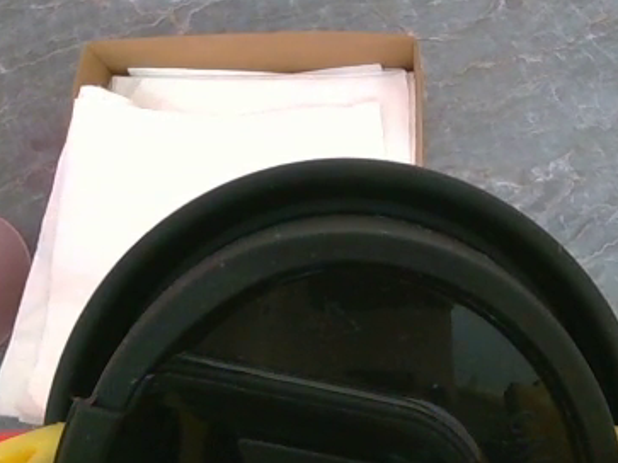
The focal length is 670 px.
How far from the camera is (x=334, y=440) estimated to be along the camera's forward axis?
79 mm

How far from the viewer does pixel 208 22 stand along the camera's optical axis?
0.484m

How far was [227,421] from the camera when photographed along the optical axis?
0.264 feet

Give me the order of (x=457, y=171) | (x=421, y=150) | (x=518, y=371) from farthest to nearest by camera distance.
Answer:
1. (x=457, y=171)
2. (x=421, y=150)
3. (x=518, y=371)

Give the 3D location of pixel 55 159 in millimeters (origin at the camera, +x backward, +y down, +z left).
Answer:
(-474, -51, 176)

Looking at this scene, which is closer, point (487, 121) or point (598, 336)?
point (598, 336)

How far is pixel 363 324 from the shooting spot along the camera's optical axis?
0.083m

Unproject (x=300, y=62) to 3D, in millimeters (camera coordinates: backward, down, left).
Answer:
(-432, -110, 5)

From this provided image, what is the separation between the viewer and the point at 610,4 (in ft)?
1.447

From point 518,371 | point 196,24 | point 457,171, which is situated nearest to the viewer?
point 518,371

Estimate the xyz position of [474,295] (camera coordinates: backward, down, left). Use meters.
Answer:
(-0.079, 0.008, -0.020)

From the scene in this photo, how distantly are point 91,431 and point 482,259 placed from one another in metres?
0.051

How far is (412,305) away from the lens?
0.082 meters

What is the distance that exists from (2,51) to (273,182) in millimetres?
485

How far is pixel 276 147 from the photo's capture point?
1.387ft

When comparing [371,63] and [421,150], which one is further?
[371,63]

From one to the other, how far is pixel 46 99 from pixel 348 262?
1.509 feet

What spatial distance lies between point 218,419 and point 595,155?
0.396 meters

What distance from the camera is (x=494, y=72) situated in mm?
441

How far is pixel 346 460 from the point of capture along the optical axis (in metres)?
0.079

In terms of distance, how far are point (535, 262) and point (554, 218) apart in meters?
0.344

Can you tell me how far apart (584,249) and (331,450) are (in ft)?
1.203

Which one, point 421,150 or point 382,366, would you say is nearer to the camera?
point 382,366
